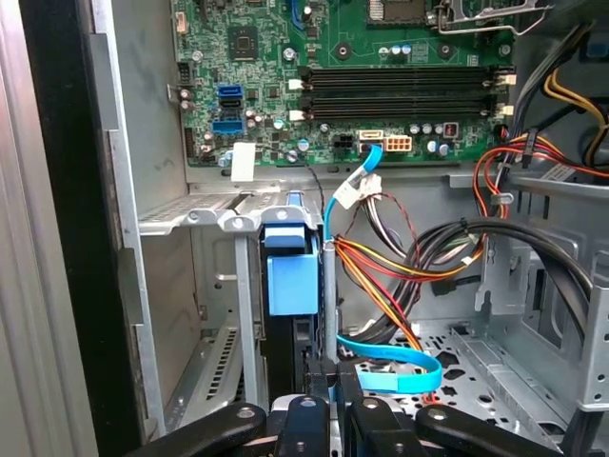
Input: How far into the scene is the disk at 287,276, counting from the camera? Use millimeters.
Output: 159 mm from the camera.
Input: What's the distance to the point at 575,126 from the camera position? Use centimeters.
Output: Close to 29.5 cm.
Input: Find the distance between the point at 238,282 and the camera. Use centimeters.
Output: Roughly 16.2 cm.
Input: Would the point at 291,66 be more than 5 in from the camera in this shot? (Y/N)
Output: Y
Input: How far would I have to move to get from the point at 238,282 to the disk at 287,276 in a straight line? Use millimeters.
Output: Straight line: 22 mm.
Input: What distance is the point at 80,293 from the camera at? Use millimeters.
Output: Its depth is about 141 mm.
